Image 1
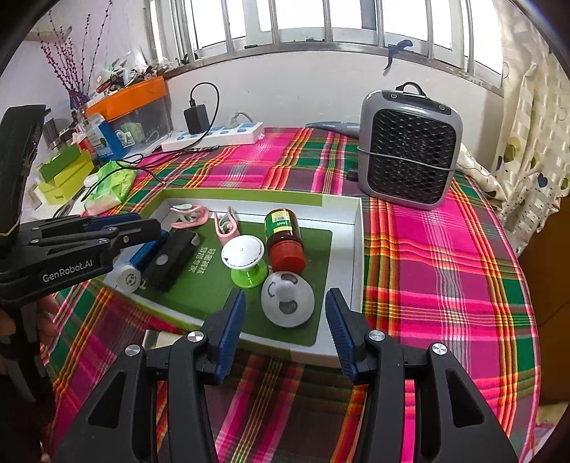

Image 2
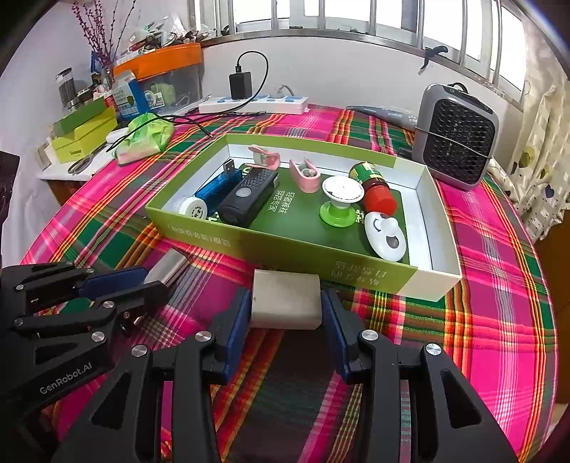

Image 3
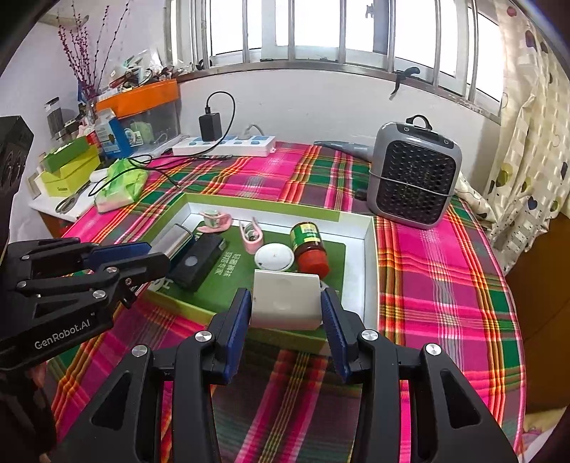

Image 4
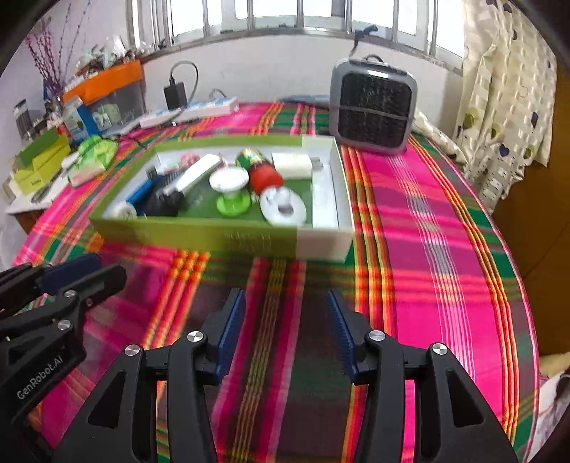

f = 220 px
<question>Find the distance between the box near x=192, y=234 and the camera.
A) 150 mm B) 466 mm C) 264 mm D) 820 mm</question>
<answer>A</answer>
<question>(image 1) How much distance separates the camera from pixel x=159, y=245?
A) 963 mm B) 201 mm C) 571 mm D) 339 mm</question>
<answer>B</answer>
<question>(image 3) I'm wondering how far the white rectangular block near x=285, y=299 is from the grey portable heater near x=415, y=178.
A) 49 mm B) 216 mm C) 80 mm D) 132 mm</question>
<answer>B</answer>
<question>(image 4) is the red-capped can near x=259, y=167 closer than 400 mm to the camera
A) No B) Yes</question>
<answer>B</answer>
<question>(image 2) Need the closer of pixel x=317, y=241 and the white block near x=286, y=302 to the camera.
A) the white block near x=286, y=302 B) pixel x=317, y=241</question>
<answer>A</answer>
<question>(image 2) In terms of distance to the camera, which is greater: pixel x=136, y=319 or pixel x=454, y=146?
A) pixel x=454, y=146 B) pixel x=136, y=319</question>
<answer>A</answer>
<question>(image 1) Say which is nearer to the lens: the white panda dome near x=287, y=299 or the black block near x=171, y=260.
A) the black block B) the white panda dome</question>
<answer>B</answer>
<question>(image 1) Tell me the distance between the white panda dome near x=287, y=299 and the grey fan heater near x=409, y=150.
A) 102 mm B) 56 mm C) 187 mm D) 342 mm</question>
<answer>C</answer>
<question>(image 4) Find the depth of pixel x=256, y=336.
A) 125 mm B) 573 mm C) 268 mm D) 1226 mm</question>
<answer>A</answer>
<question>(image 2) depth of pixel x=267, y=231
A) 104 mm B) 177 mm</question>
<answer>B</answer>
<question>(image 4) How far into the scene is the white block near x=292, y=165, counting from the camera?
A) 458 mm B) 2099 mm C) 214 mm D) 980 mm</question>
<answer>C</answer>
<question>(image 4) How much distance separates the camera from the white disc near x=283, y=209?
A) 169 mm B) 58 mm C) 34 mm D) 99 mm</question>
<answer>A</answer>
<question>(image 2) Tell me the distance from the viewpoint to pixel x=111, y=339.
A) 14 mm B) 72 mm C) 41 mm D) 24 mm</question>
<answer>B</answer>
